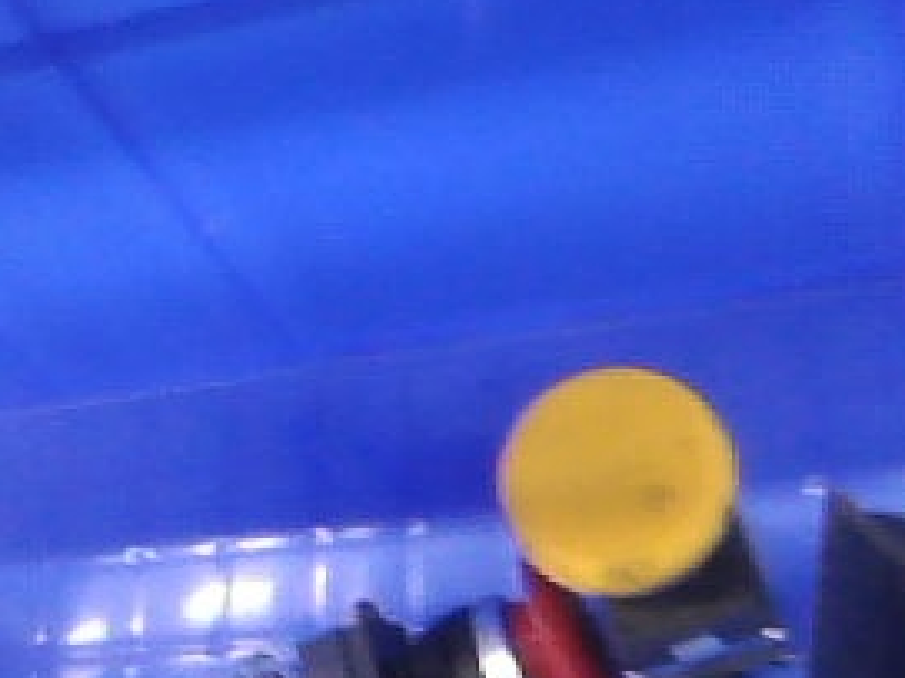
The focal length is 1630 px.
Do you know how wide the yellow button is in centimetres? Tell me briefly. Looks like 3.7 cm.
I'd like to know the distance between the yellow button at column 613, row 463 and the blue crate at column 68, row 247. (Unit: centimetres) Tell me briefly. It comes to 13.0 cm.
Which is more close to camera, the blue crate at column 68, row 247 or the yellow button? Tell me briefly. The yellow button is in front.
